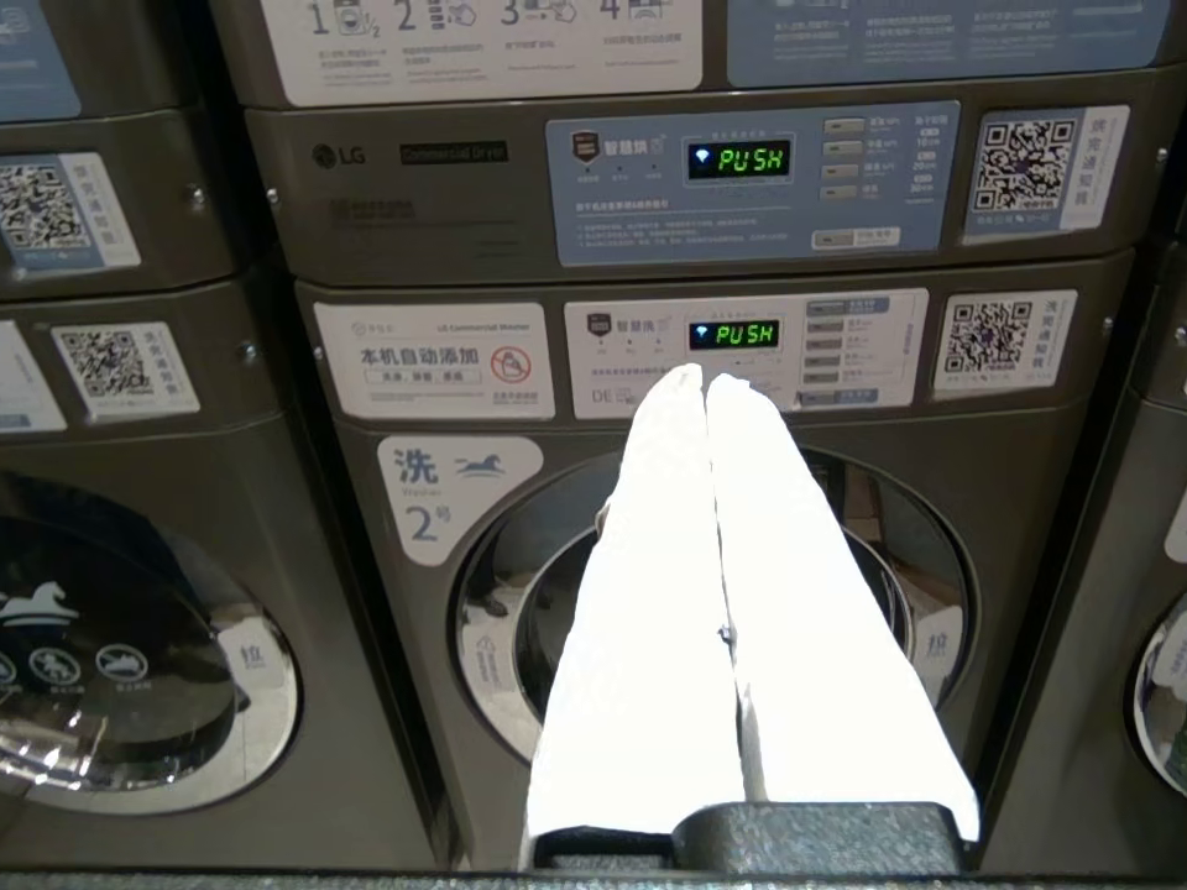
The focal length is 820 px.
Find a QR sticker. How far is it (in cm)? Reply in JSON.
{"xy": [120, 356], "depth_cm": 68.1}
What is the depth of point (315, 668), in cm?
91.5
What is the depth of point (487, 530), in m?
0.772
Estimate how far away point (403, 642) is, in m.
0.893
